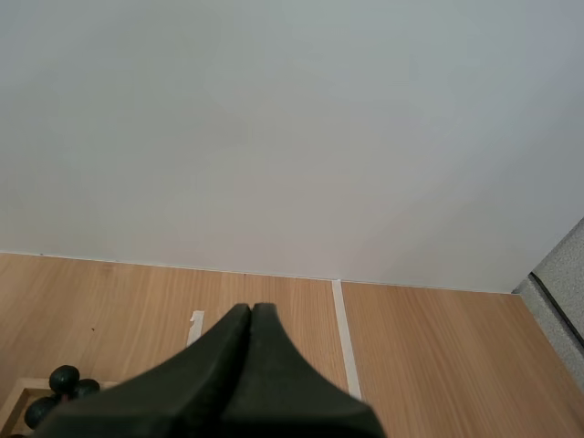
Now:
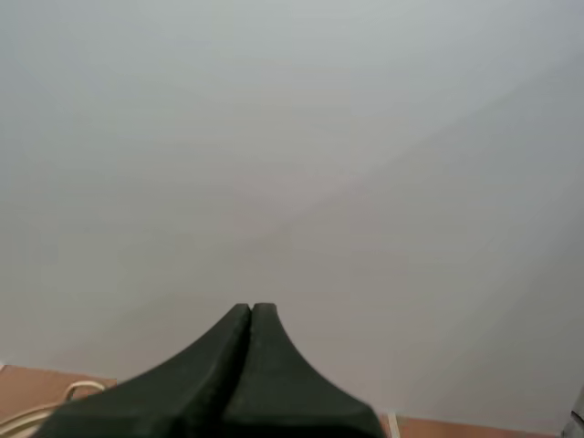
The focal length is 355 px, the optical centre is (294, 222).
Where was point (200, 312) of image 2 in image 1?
[59, 156]
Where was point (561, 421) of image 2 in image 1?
[517, 280]
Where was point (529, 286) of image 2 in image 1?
[546, 127]
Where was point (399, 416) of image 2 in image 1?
[343, 282]
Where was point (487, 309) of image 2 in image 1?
[480, 158]
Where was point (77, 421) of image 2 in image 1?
on the gripper
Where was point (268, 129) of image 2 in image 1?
out of view
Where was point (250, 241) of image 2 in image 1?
[115, 27]
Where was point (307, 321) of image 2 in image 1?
[227, 170]
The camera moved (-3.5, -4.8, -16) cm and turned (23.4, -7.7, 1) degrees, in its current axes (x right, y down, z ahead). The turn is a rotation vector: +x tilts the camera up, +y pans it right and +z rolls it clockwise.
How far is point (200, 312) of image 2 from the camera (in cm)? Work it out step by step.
In image 1: (59, 156)
Lens distortion: small
Corrected for the turn = (59, 156) rotated by (-23.4, 7.7, -1) degrees = (121, 306)
Disparity in x = 121 - 200 = -79 px
Pixels from centre = 121 - 294 = -173 px
Depth = (focal length * move right - pixels from centre * move ahead) / disparity = (355 * (-3.5) - (-173) * (-16)) / (-79) = (-1242.5 - 2768) / (-79) = -4010.5 / (-79) = 50.8 cm
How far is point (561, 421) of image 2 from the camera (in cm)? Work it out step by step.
In image 1: (517, 280)
Lens distortion: small
Corrected for the turn = (517, 280) rotated by (-23.4, 7.7, -1) degrees = (644, 462)
Disparity in x = 644 - 561 = 83 px
Pixels from centre = 644 - 294 = 350 px
Depth = (focal length * move right - pixels from centre * move ahead) / disparity = (355 * (-3.5) - 350 * (-16)) / 83 = (-1242.5 - (-5600)) / 83 = 4357.5 / 83 = 52.5 cm
